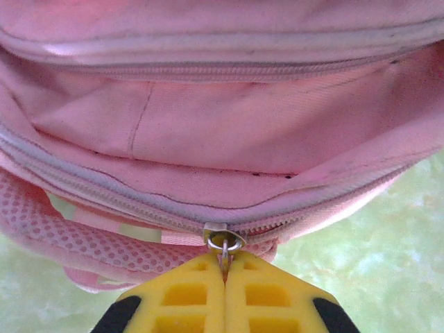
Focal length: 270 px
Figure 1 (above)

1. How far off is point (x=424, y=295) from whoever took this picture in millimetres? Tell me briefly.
Estimated at 192 millimeters.
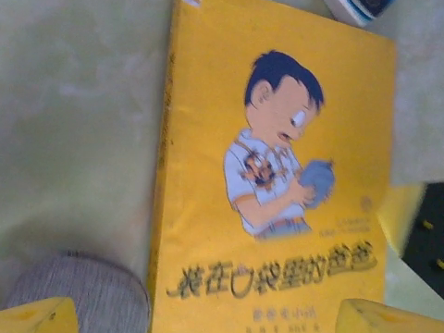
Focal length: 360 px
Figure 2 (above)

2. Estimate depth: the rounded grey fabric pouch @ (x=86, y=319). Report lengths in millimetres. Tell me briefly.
Maybe 137 millimeters.
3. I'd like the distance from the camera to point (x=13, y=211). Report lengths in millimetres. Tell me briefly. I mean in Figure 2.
About 158 millimeters.
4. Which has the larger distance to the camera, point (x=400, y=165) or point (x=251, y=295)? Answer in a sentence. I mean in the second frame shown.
The farther one is point (x=400, y=165).
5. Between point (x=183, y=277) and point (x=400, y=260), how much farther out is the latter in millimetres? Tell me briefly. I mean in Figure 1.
120 millimeters.
